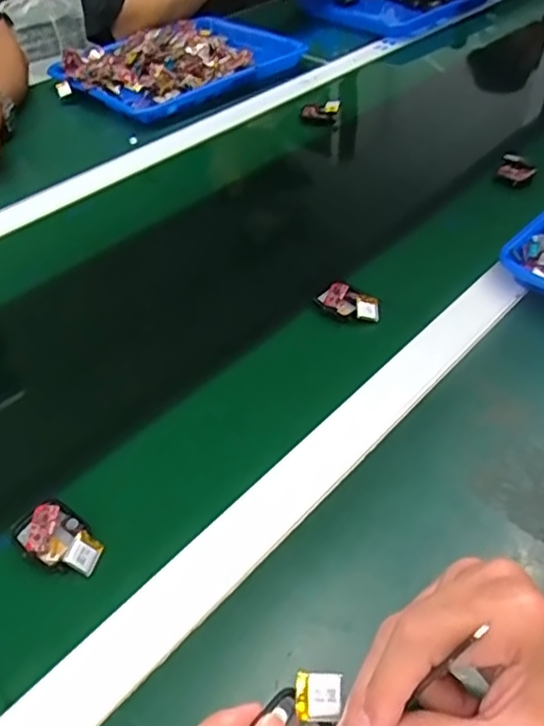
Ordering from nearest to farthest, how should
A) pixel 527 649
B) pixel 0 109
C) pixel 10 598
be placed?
pixel 527 649 → pixel 10 598 → pixel 0 109

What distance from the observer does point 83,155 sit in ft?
2.603

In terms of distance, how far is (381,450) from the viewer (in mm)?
440

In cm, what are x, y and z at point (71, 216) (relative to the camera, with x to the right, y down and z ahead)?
(-40.9, -29.9, 125.0)

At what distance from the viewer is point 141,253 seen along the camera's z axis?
133.5cm

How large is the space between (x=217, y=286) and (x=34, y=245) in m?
0.403

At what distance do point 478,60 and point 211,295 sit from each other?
3.322 ft

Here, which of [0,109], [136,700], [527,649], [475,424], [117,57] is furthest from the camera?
[117,57]

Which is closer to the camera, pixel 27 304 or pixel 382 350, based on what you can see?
pixel 382 350

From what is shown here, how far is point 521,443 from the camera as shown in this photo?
44.6cm

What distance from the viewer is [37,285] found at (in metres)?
1.302

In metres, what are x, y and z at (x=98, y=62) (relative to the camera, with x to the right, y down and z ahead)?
(-0.252, -0.436, 0.883)

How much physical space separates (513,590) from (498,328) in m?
0.306

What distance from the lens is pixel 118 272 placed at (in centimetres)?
134.1

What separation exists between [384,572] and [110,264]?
1.082m

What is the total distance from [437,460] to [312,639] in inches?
5.93

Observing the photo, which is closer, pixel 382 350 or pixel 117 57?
pixel 382 350

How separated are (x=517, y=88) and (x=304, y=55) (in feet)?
4.093

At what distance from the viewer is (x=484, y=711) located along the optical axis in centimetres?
25.9

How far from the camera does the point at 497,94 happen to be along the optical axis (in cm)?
194.9

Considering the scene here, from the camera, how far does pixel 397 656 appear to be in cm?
24.6

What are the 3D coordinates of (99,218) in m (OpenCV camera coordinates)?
(-0.355, -0.297, 1.261)

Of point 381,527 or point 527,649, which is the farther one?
point 381,527
